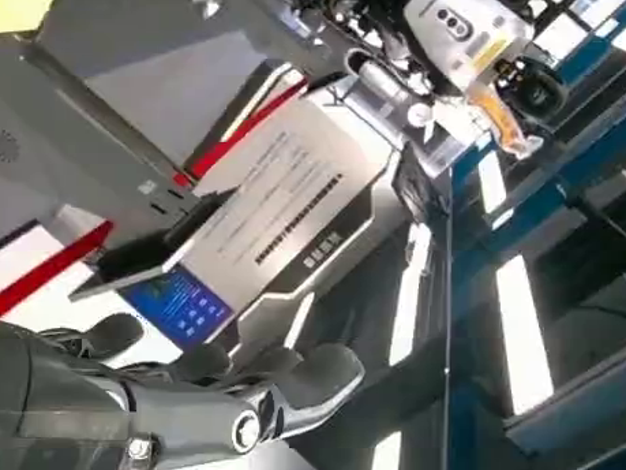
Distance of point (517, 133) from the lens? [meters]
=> 2.09 m
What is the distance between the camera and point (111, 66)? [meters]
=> 3.08 m
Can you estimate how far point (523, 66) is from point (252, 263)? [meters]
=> 6.36 m
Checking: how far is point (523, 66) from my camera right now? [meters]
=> 2.13 m
